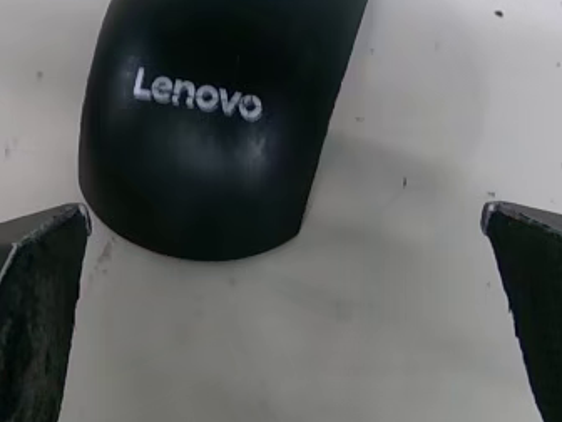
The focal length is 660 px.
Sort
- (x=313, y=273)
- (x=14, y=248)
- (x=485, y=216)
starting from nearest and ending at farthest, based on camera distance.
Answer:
(x=14, y=248) → (x=485, y=216) → (x=313, y=273)

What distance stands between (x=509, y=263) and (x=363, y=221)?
0.159 ft

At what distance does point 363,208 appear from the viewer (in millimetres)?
147

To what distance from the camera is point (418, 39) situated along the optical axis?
17.0 centimetres

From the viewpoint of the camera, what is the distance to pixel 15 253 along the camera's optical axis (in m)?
0.070

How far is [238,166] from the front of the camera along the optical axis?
0.405 feet

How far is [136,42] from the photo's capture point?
127 millimetres

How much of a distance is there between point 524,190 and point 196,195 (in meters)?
0.076

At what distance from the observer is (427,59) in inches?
6.59

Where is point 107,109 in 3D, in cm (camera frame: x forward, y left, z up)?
(12.5, 3.4, 2.0)

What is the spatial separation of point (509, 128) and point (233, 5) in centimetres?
7.4

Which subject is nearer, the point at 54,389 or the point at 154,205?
the point at 54,389

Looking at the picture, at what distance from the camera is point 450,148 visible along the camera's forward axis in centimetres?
15.6

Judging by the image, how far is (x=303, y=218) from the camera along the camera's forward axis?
146 millimetres

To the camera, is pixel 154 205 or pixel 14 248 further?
pixel 154 205

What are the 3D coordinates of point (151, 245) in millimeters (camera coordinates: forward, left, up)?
(125, 25, -7)

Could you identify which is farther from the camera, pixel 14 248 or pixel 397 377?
pixel 397 377

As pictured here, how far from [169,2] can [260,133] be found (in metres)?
0.033

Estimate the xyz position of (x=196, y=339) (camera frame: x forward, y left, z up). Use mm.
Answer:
(132, 17, -26)

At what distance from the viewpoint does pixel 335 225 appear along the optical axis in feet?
0.476

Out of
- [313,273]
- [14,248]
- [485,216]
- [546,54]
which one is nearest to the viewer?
[14,248]

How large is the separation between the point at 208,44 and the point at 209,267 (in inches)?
1.83
